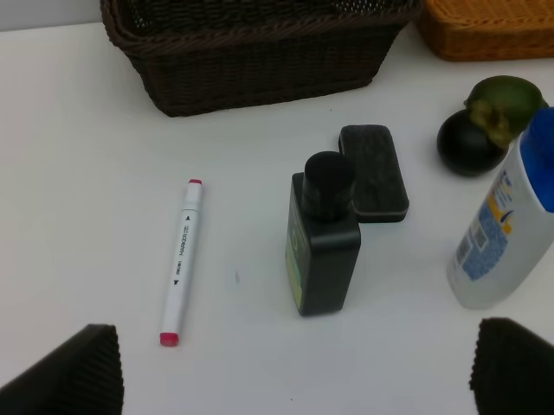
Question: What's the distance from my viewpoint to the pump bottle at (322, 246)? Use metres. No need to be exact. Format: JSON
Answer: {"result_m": 0.32}

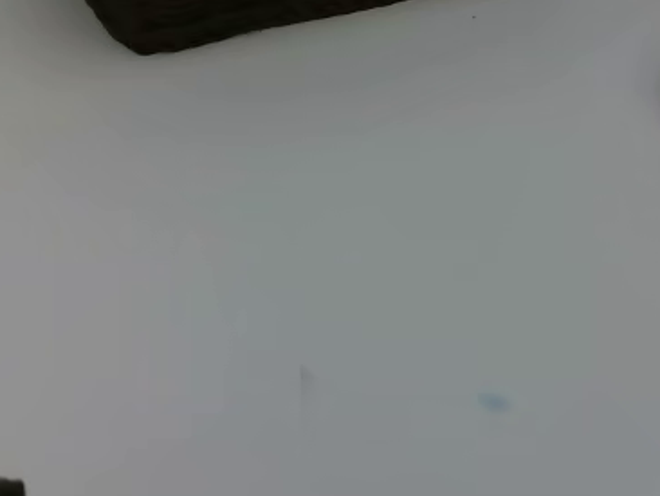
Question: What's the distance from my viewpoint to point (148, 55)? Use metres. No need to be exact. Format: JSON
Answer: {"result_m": 0.53}

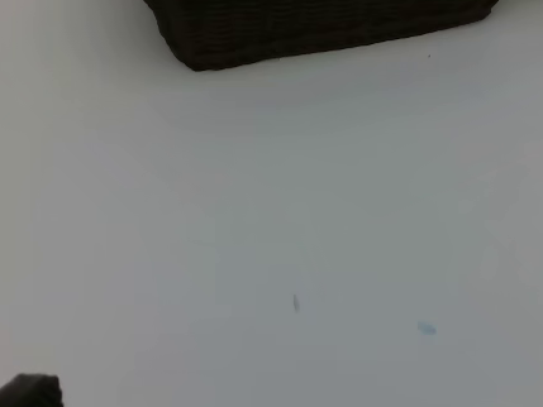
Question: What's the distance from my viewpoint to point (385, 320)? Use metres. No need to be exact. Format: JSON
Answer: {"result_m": 0.42}

